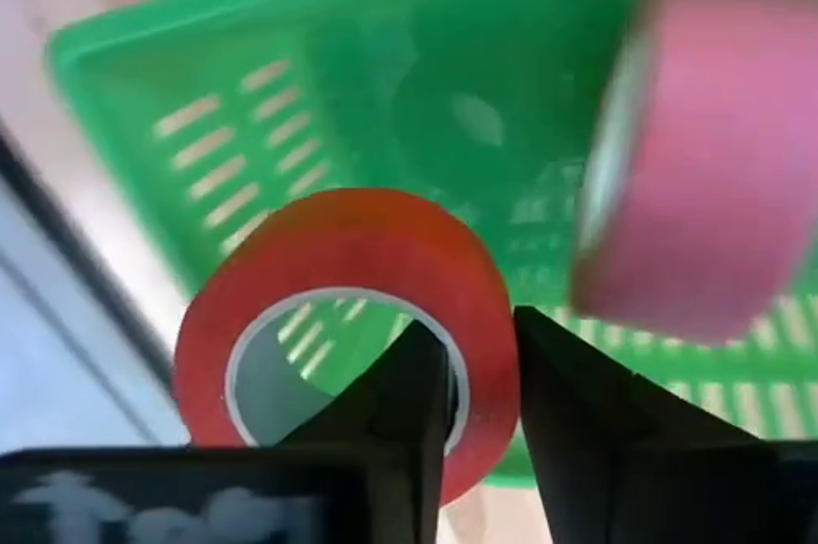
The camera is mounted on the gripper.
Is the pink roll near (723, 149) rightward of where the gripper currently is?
yep

